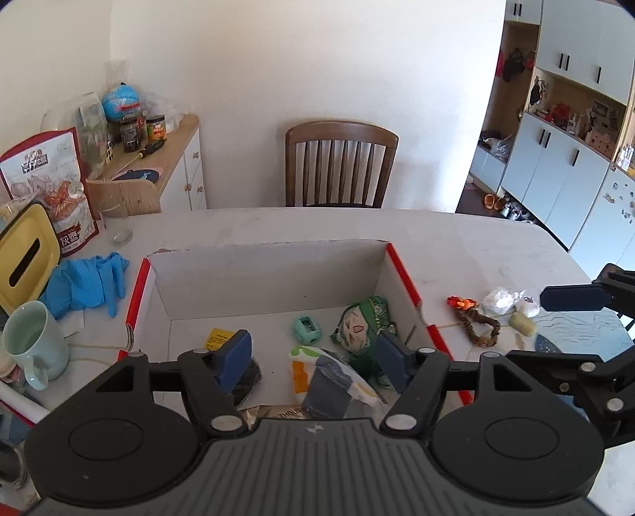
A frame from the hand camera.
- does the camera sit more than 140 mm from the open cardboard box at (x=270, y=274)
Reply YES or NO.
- YES
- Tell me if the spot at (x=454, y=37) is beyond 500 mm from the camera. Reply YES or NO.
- YES
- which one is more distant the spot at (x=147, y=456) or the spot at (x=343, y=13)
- the spot at (x=343, y=13)
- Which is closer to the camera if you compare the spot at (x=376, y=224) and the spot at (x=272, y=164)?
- the spot at (x=376, y=224)
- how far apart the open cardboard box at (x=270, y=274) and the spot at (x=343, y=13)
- 1037 mm
